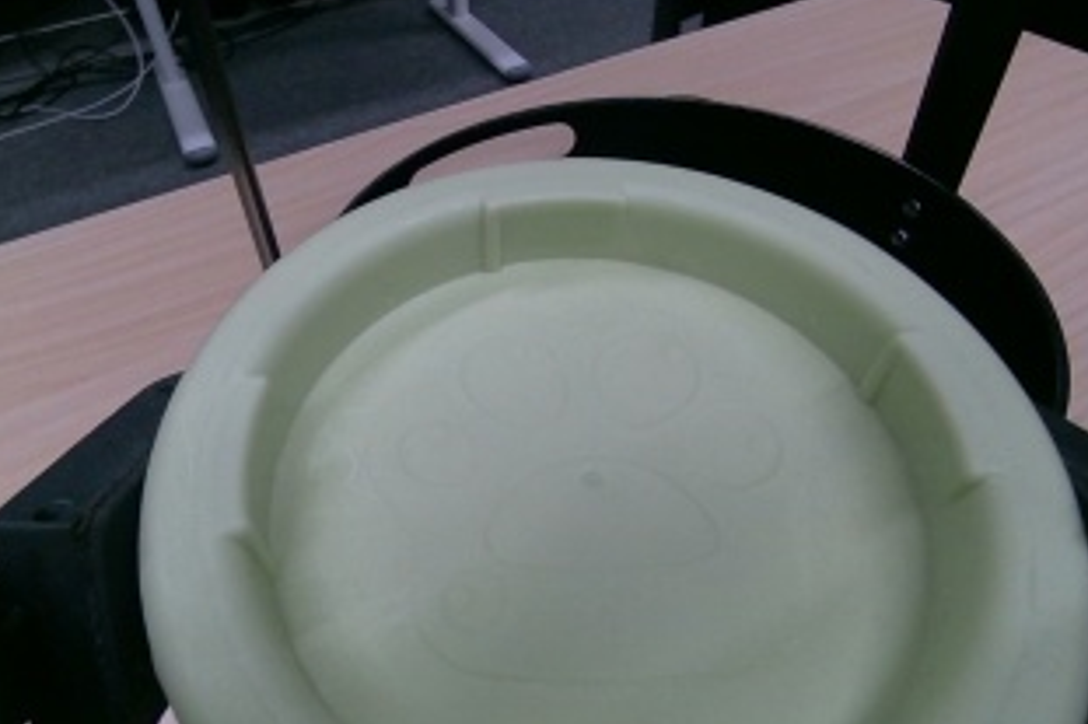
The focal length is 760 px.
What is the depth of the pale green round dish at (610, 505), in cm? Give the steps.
Actual size ~ 8.0 cm
Edges: (152, 472), (1061, 472)
Apparent size = 1061 - 152 = 909 px
Depth = focal length * actual size / apparent size = 760 * 8.0 / 909 = 6.7 cm
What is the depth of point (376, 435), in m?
0.078
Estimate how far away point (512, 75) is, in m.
1.840
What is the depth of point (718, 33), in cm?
49.2
